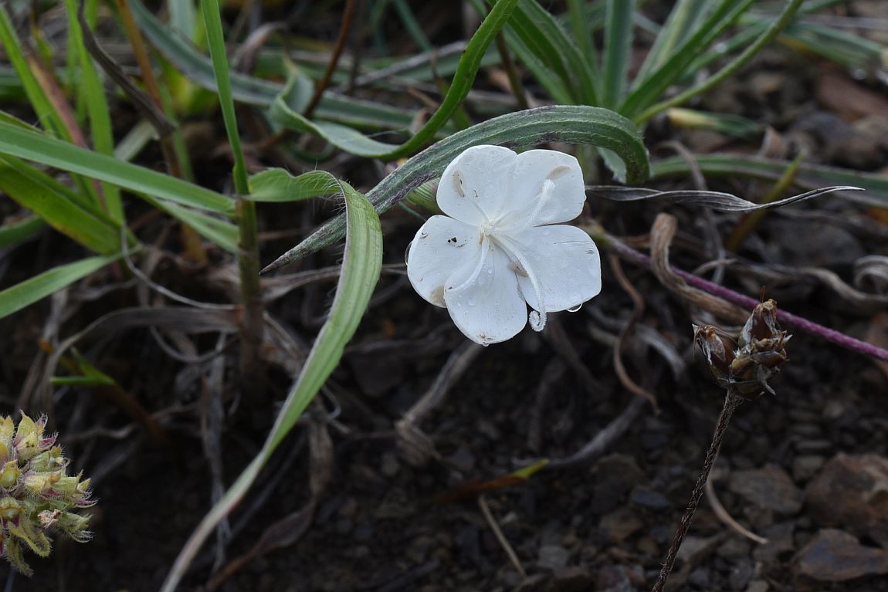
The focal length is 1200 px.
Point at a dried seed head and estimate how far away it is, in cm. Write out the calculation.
Location: (748, 353)
Endpoints: (711, 373), (783, 330)
Size in pixels = √((783 − 711)² + (373 − 330)²) = 84 px
Physical size ≈ 1.2 cm
Distance from the camera = focal length × physical size / size in pixels = 1200 × 1.2 / 84 = 17.1 cm
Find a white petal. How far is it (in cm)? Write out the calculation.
Location: (487, 299)
Endpoints: (486, 238), (488, 343)
Size in pixels = √((488 − 486)² + (343 − 238)²) = 105 px
Physical size ≈ 1.6 cm
Distance from the camera = focal length × physical size / size in pixels = 1200 × 1.6 / 105 = 18.3 cm
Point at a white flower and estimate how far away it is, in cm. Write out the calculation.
Location: (505, 241)
Endpoints: (465, 333), (545, 150)
Size in pixels = √((545 − 465)² + (333 − 150)²) = 200 px
Physical size ≈ 3.1 cm
Distance from the camera = focal length × physical size / size in pixels = 1200 × 3.1 / 200 = 18.6 cm
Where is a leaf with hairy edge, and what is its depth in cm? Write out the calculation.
Location: (505, 137)
Endpoints: (267, 269), (625, 119)
Size in pixels = √((625 − 267)² + (269 − 119)²) = 388 px
Physical size ≈ 6.2 cm
Distance from the camera = focal length × physical size / size in pixels = 1200 × 6.2 / 388 = 19.2 cm
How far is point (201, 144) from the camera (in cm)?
28.4
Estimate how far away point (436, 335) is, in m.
0.257
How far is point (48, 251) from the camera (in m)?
0.272
